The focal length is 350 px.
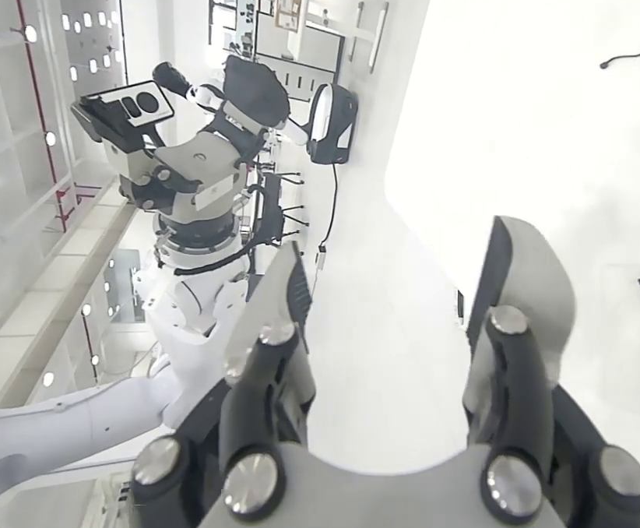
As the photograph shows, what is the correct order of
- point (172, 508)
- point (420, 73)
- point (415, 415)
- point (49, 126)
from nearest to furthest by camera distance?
1. point (172, 508)
2. point (420, 73)
3. point (415, 415)
4. point (49, 126)

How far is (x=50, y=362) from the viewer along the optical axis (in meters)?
5.789

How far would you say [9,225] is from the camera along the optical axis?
6.262m

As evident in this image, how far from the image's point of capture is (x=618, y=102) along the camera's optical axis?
22.3 centimetres

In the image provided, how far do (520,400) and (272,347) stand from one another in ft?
0.190

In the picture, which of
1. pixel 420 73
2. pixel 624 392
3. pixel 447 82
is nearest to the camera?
pixel 624 392

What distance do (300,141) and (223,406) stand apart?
332.7 centimetres

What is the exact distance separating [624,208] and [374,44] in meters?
2.886

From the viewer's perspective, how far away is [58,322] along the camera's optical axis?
600.3 centimetres

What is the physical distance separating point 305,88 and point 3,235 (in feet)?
17.303

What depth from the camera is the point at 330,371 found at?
3577mm

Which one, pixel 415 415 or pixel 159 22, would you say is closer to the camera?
pixel 415 415

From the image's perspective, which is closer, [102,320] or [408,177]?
[408,177]

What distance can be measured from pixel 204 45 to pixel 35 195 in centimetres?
372.9

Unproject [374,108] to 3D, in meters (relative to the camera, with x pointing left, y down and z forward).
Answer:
(-0.435, -1.218, 2.588)

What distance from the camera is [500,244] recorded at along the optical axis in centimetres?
9.6

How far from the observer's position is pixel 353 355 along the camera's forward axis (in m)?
2.896

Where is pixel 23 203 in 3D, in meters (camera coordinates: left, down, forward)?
(4.540, -1.015, 6.506)

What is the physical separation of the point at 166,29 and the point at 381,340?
641.5 cm

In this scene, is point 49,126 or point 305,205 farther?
point 49,126

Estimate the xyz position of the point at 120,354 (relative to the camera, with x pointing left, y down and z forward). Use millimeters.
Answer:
(3163, 1448, 6654)

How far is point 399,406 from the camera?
80.93 inches

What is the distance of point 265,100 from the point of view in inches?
11.31
